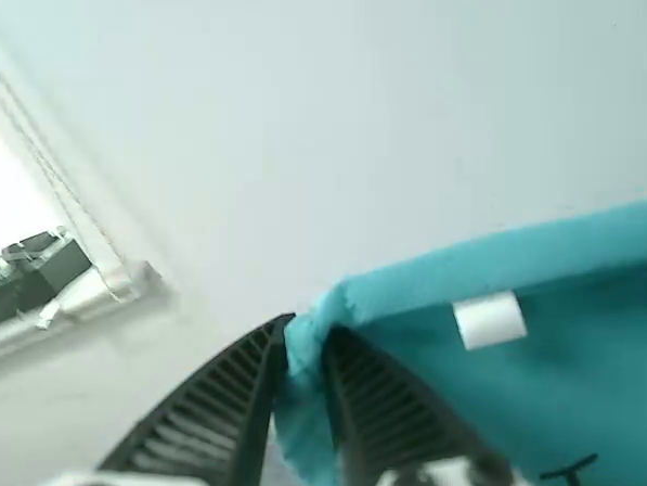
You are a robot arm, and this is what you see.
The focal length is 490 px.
**Question:** Distance of the point at [292, 144] from the lens?
**Answer:** around 55.3 cm

**Question:** Is the point at [21, 331] more than 47 cm from where the picture was taken? True or false?
**Answer:** true

**Question:** So which is further, the point at [384, 251] or the point at [349, 387]?
**Answer:** the point at [384, 251]

**Question:** what's the real distance the point at [384, 251] to the point at [21, 331]
**Answer:** around 54.0 cm

**Question:** What's the length of the vector from the point at [418, 122] to the point at [292, 144]?
**Answer:** around 14.2 cm

